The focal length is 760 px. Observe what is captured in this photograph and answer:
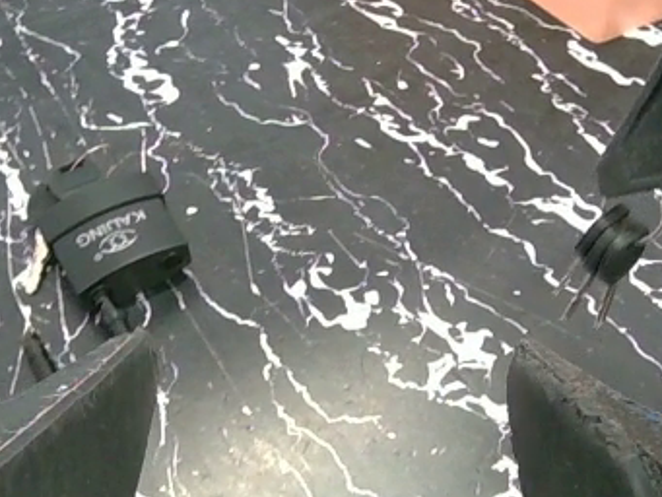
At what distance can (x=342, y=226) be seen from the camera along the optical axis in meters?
0.38

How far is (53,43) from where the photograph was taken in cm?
48.0

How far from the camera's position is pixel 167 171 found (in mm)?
401

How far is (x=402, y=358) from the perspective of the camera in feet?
1.07

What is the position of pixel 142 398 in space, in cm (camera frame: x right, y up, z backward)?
(-3.5, -2.8, -14.3)

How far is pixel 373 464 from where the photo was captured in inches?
11.50

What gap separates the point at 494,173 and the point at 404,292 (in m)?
0.10

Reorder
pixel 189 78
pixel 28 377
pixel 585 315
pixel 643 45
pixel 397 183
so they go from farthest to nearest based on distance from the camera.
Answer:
pixel 643 45 → pixel 189 78 → pixel 397 183 → pixel 585 315 → pixel 28 377

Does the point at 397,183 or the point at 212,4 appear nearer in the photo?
the point at 397,183

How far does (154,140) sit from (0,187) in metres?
0.08

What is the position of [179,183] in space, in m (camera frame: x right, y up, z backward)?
(-0.078, 0.033, -0.395)

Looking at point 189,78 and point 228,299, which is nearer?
point 228,299

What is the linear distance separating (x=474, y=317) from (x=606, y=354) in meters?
0.06

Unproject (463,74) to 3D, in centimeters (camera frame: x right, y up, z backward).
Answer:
(8.0, 10.5, -46.4)

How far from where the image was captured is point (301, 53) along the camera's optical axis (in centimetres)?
47.6

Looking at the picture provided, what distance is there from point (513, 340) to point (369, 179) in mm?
118

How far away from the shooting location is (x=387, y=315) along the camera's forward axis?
341 mm

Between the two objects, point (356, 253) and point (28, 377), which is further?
point (356, 253)

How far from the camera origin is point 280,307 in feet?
1.12

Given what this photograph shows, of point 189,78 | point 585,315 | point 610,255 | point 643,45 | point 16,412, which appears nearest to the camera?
point 16,412

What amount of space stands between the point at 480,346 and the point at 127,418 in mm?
222

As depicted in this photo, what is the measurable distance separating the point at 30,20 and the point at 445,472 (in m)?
0.39

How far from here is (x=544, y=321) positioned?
0.34 m
